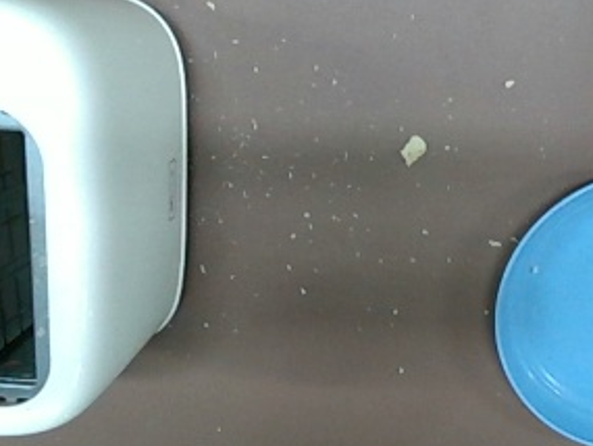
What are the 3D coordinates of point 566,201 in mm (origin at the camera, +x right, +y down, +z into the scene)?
(171, -14, 492)

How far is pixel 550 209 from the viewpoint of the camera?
50.5 centimetres

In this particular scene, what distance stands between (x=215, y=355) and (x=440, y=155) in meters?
0.211

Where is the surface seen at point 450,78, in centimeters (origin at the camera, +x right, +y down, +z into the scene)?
(9.9, -9.3, 50.6)

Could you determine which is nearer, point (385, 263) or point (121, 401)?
point (385, 263)

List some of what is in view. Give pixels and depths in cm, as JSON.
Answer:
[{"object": "toaster", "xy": [105, 180], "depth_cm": 40.2}]

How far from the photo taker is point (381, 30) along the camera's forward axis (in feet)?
1.656

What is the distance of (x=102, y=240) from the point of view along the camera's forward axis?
40.8cm

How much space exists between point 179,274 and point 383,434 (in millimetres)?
185

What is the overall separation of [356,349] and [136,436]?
0.574 ft

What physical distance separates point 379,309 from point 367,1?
8.09 inches

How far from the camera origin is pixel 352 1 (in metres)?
0.503

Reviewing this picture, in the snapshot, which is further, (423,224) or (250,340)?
(250,340)

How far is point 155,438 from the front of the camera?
602 mm

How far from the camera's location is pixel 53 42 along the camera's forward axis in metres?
0.379

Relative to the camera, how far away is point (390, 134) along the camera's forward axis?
52.1 centimetres

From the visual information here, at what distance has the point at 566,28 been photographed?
1.600ft
